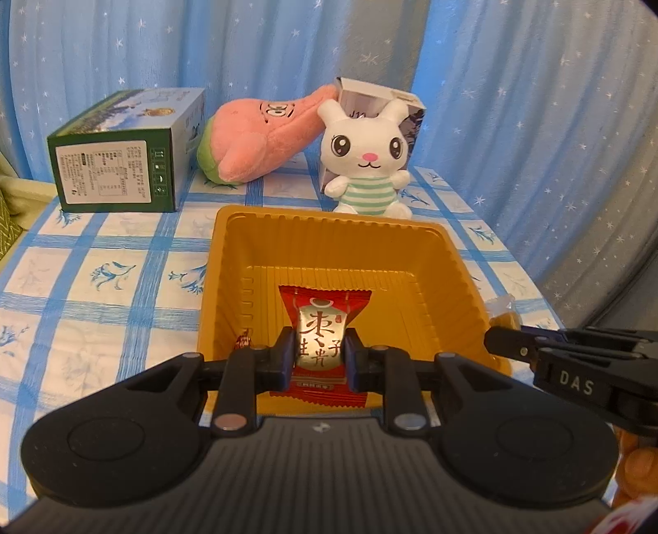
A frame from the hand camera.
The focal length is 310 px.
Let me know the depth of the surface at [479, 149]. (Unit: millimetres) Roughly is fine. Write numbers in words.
six hundred forty-five millimetres

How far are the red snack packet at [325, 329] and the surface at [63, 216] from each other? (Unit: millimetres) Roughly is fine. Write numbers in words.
four hundred fifty-four millimetres

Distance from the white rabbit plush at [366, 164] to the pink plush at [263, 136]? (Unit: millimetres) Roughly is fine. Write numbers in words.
one hundred sixty millimetres

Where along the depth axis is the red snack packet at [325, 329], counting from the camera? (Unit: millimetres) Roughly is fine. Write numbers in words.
one hundred forty-six millimetres

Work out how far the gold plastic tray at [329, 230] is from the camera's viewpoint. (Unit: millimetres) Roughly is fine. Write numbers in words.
three hundred forty millimetres

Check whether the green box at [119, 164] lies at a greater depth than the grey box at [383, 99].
no

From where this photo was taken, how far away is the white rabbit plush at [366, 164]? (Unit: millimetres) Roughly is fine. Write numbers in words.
three hundred eighty-nine millimetres

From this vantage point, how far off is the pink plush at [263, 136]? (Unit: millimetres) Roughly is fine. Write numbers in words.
four hundred twenty-three millimetres

